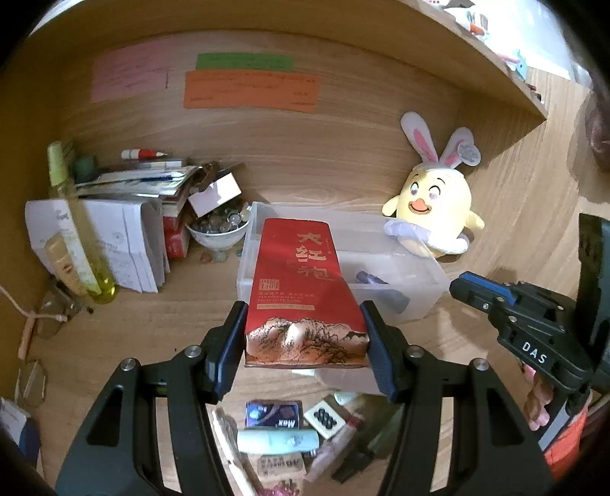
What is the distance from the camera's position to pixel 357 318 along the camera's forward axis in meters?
0.10

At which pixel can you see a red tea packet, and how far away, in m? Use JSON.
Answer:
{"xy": [301, 290], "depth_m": 0.116}

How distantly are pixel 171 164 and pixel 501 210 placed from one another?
0.56 m

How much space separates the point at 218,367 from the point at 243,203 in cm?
32.0

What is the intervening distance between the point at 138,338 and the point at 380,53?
55.0cm

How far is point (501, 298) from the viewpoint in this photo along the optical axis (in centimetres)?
12.8

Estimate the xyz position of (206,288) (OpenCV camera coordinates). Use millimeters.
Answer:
(-133, 56, 296)

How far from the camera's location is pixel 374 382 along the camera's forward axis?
0.651 feet

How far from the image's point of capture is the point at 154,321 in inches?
9.26

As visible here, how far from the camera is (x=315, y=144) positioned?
37.3cm

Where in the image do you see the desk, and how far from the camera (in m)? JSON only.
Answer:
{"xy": [153, 324], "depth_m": 0.231}

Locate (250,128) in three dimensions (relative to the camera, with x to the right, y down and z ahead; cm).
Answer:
(-8.6, -18.7, 32.9)

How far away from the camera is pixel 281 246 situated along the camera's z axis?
156 millimetres

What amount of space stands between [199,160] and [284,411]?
1.204ft

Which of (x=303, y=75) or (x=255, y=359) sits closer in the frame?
(x=255, y=359)

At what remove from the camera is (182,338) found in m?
0.23

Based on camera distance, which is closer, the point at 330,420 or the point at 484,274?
the point at 330,420

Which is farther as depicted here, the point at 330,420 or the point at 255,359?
the point at 330,420

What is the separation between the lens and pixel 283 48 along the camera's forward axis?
0.845ft
